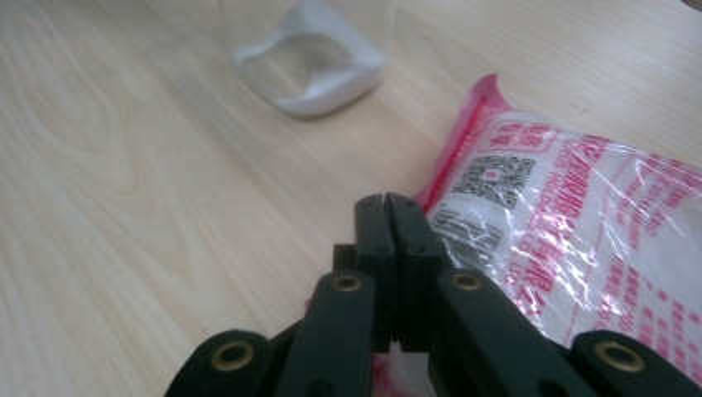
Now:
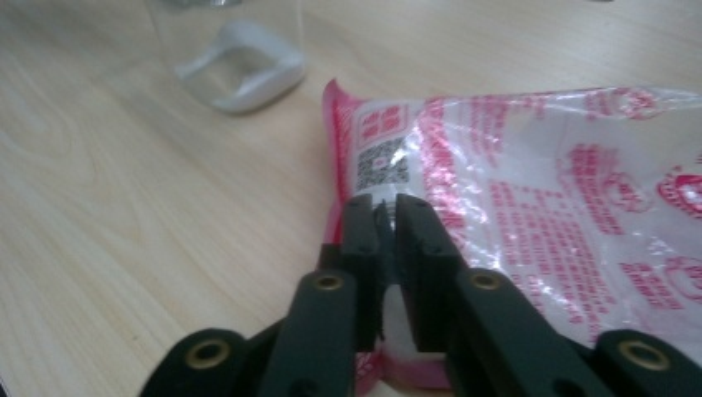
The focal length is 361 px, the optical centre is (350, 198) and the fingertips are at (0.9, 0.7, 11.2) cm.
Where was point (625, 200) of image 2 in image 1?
out of view
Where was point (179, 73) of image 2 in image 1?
[236, 58]
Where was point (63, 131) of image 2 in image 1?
[101, 119]
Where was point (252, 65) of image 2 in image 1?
[324, 58]
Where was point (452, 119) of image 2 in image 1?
[607, 169]
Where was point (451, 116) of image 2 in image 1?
[607, 164]
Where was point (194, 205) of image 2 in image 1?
[247, 230]
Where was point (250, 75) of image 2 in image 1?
[321, 71]
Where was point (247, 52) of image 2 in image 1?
[318, 40]
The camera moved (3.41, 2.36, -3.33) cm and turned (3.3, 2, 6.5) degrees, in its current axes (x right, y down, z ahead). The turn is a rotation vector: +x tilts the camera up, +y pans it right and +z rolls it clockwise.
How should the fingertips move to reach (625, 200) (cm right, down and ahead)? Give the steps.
Same point in image 1: out of view, so can't triangulate
Depth by eye ≈ 14.5 cm
Right of the camera ≈ 11.2 cm
Down from the camera ≈ 0.1 cm
From the fingertips = (right, down, depth) - fingertips = (11.2, 0.1, 14.5) - (0.9, 0.7, 11.2) = (10.3, -0.6, 3.3) cm
Between the fingers? no
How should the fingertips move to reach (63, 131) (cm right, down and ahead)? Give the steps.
Same point in image 1: (101, 119)
Lens distortion: small
Without the rotation = (101, 119) rotated by (-3.3, -2, -6.5) degrees = (78, 169)
Disparity in y = 169 - 131 = 38 px
Pixels from centre = 169 - 198 = -29 px
Depth = (focal length × move down - pixels from centre × move ahead) / disparity = (361 × 2.36 - (-29) × (-3.33)) / 38 = (851.96 - 96.57) / 38 = 755.39 / 38 = 19.9 cm
Right of the camera ≈ -16.0 cm
Down from the camera ≈ -3.7 cm
From the fingertips = (right, down, depth) - fingertips = (-16.0, -3.7, 19.9) - (0.9, 0.7, 11.2) = (-16.9, -4.4, 8.7) cm
Between the fingers? no
